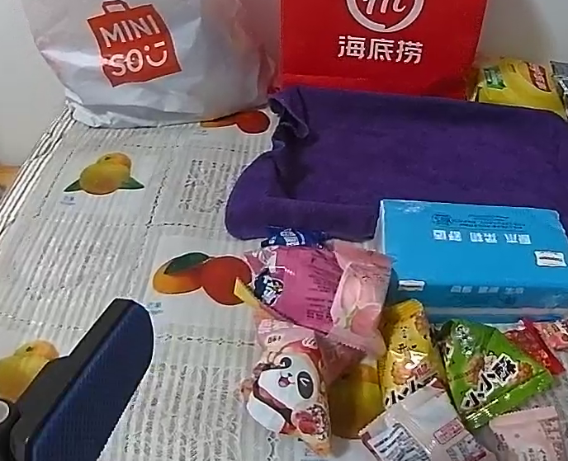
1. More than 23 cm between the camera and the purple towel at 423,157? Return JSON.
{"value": true}
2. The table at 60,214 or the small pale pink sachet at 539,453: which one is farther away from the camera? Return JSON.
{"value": "table"}
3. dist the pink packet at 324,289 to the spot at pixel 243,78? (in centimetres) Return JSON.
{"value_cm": 32.4}
